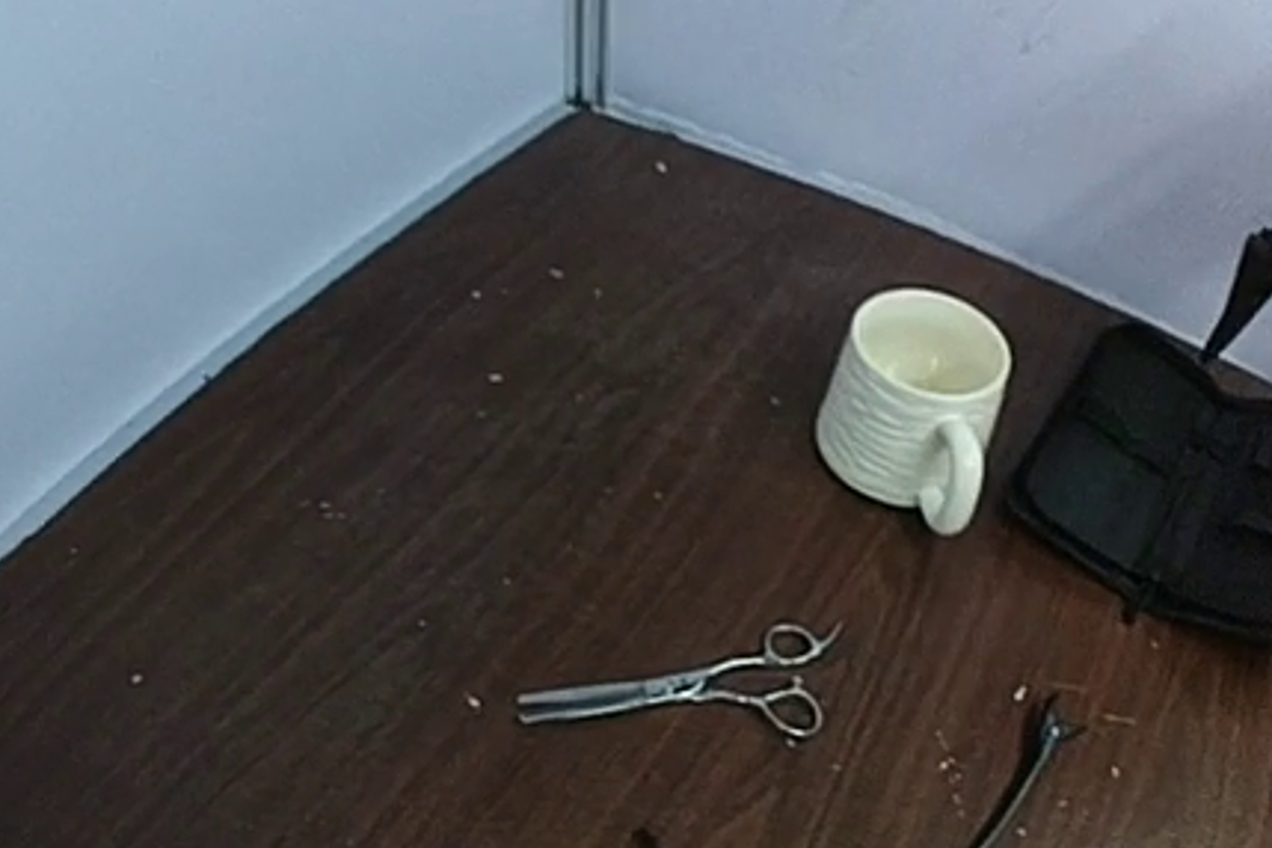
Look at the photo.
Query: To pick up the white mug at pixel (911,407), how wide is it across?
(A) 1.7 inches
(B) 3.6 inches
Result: B
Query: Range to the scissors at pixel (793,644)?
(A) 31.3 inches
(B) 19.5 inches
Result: B
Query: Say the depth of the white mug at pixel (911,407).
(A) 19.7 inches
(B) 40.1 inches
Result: A
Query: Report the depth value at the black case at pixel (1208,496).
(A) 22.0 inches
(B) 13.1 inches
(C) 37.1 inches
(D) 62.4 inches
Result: A
